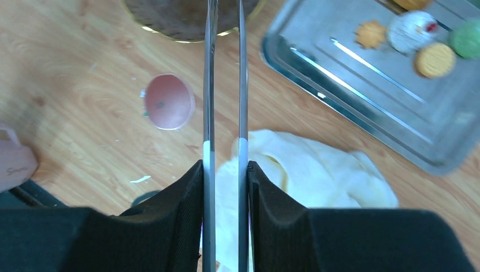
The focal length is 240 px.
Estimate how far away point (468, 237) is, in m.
0.38
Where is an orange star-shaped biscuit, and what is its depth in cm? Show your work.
Position in the image: (371, 34)
Edge pixels: (355, 34), (385, 34)
Size in pixels = 385 − 355 = 30 px
True size ≈ 4.4 cm
Distance from the camera = focal length × true size ÷ size in pixels = 240 × 4.4 ÷ 30 = 35.2 cm
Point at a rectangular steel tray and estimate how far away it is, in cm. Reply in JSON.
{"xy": [362, 96], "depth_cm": 37.3}
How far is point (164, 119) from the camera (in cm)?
38.6
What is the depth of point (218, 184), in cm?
30.8
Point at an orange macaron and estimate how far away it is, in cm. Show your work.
Position in the image: (435, 59)
Edge pixels: (426, 46), (443, 75)
Size in pixels = √((443 − 426)² + (75 − 46)²) = 34 px
True size ≈ 4.9 cm
Distance from the camera = focal length × true size ÷ size in pixels = 240 × 4.9 ÷ 34 = 34.6 cm
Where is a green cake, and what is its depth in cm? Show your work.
Position in the image: (467, 38)
Edge pixels: (464, 22), (464, 58)
Size in pixels = 58 − 22 = 36 px
True size ≈ 5.1 cm
Distance from the camera = focal length × true size ÷ size in pixels = 240 × 5.1 ÷ 36 = 34.0 cm
